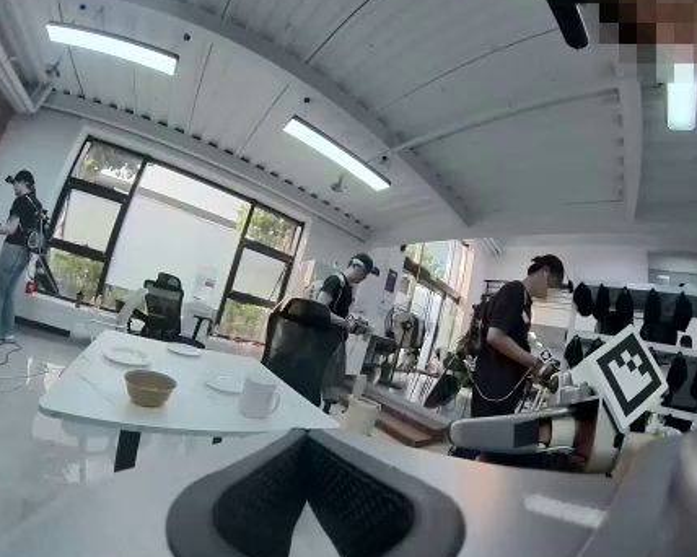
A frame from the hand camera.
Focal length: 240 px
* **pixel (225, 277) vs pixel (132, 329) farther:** Pixel (225, 277).
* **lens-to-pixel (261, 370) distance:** 0.96 meters.
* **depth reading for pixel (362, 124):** 1.99 meters.
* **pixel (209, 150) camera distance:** 2.82 meters.
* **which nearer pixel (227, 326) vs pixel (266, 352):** Pixel (266, 352).
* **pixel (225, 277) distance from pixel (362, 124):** 2.68 meters.
